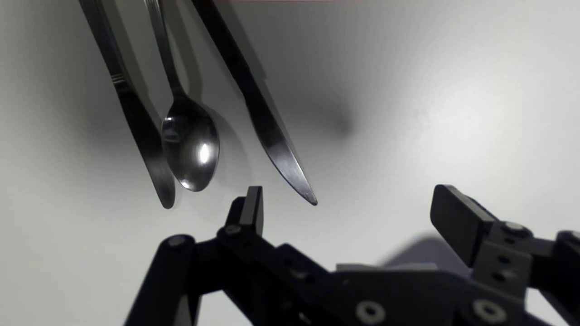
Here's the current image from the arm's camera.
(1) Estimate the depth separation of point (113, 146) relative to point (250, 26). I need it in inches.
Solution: 1.3 inches
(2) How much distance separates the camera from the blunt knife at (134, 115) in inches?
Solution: 8.5 inches
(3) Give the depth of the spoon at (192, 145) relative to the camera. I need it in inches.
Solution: 8.2 inches
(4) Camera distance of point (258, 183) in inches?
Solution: 9.3 inches
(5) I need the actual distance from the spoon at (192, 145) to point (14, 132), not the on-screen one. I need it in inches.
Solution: 5.5 inches
